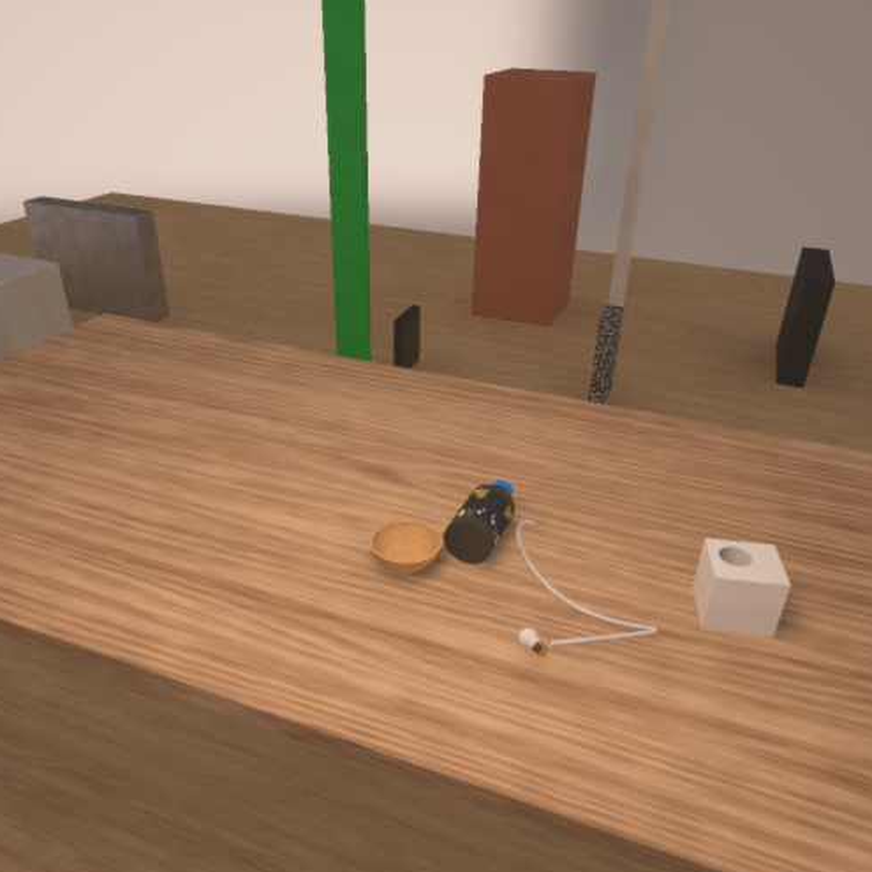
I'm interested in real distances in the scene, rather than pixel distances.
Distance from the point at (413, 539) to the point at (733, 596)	0.369 m
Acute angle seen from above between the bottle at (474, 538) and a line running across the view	67°
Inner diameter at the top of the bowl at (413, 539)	0.079 m
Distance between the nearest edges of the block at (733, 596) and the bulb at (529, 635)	0.182 m
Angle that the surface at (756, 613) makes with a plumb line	0°
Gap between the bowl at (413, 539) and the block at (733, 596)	0.295 m
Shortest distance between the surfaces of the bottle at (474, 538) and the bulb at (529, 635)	0.119 m
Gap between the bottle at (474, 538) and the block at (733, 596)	0.226 m
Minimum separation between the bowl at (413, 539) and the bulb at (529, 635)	0.138 m
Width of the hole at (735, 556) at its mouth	0.035 m
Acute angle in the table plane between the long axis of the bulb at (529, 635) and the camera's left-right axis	57°
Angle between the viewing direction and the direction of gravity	61°
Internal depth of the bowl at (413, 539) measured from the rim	0.025 m
